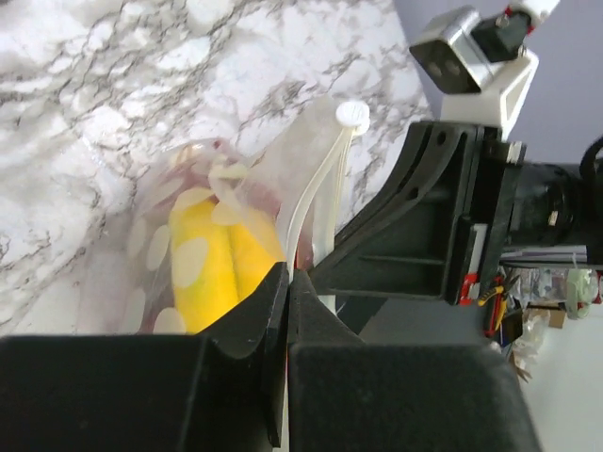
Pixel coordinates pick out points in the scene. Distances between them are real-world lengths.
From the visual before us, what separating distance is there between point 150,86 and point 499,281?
0.833 meters

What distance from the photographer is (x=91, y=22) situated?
0.338 m

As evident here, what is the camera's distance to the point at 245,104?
1.463ft

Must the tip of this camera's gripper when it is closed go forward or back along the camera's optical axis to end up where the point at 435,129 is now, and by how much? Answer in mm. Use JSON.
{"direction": "forward", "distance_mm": 54}

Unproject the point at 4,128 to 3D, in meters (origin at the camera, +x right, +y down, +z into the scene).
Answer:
(-0.241, -0.082, 0.294)

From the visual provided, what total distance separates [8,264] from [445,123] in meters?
0.339

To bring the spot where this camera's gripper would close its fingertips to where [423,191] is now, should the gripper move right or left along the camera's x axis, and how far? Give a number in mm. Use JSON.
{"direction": "right", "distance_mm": 70}

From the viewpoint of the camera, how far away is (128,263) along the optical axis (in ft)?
1.121

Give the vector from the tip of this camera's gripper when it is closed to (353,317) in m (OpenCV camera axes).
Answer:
(0.082, 0.114, 0.411)

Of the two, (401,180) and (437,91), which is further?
(437,91)

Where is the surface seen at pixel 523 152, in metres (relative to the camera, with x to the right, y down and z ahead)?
(0.107, -0.038, 0.178)

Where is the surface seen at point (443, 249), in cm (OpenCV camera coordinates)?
(7.9, 1.1, 21.0)

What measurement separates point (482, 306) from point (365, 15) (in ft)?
2.190

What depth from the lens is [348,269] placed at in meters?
0.215

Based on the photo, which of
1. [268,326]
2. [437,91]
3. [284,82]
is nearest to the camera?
[268,326]

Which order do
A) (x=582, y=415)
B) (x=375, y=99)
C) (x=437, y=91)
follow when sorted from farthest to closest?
(x=582, y=415) > (x=437, y=91) > (x=375, y=99)

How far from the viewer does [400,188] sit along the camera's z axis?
0.712ft

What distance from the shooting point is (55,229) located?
314 mm

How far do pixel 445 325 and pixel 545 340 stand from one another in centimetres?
243.1

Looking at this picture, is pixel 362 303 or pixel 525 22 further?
pixel 362 303

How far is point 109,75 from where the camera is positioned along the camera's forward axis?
347 mm

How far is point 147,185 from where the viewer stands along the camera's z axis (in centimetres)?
36.6

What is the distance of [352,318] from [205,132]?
33.8cm

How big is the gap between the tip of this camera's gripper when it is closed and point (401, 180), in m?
0.107

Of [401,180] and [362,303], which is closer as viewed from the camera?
[401,180]

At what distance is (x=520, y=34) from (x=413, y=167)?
8.4cm

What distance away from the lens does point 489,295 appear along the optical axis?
2.718ft
